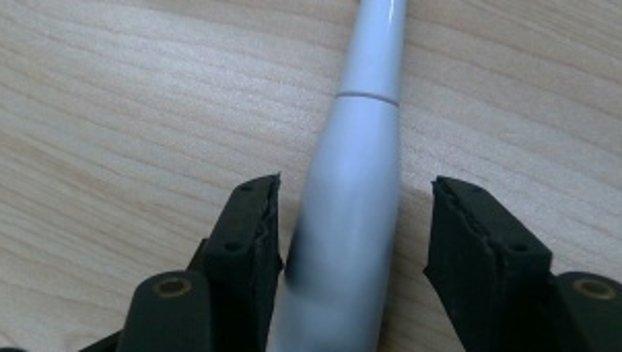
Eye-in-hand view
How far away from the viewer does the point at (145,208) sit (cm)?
That's 12.6 cm.
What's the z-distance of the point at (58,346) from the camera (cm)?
It's roughly 12.5 cm from the lens.
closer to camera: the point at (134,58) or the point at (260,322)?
The point at (260,322) is nearer.
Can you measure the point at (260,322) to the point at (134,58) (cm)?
Just about 9.1 cm.
